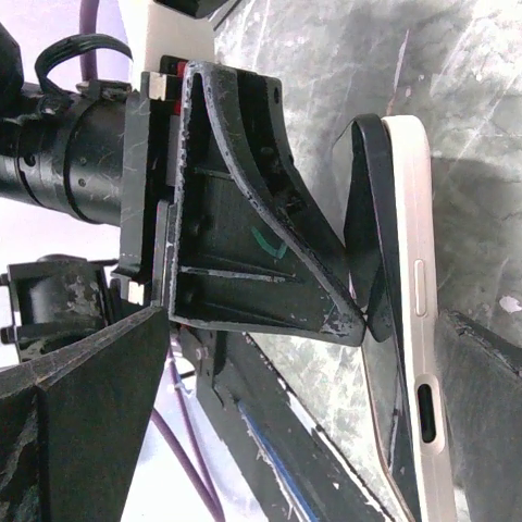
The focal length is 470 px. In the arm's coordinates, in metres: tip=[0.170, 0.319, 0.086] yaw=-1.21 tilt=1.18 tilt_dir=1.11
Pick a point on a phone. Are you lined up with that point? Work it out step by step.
Phone: pixel (383, 146)
Where the gripper would land if it went straight down: (461, 294)
Gap right in the image ≈ 0.012 m (measured in the arm's xy plane; from this camera angle, the point appears left of the landing spot)
Gap up in the image ≈ 0.053 m
Image right, in the arm's axes = (cos(yaw), sin(yaw)) = (cos(-1.21), sin(-1.21)) = (0.353, -0.936)
Image up, in the arm's axes = (-sin(yaw), cos(yaw)) = (0.936, 0.353)
Move = gap right × image right + gap up × image up = 0.012 × (0.353, -0.936) + 0.053 × (0.936, 0.353) = (0.054, 0.007) m
New position = tip + move = (0.170, 0.319) + (0.054, 0.007) = (0.224, 0.326) m
Length of the move = √(0.054² + 0.007²) = 0.054 m
Lined up (within 0.02 m)? 0.054 ≥ 0.02, so no
